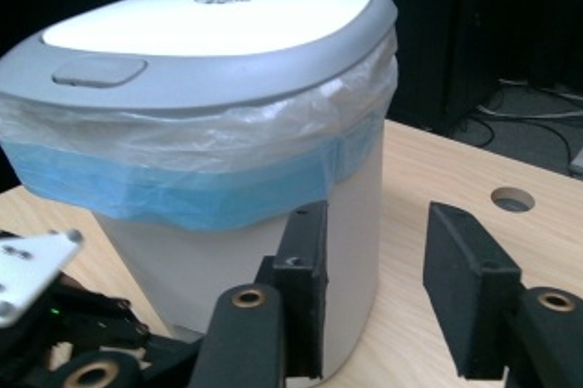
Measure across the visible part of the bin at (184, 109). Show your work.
Real span ≈ 18.7 cm
Edges: (21, 181), (379, 181)
Apparent span = 379 - 21 = 358 px
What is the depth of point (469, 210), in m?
0.46
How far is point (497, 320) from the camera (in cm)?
7.3
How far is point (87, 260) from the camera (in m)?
0.43
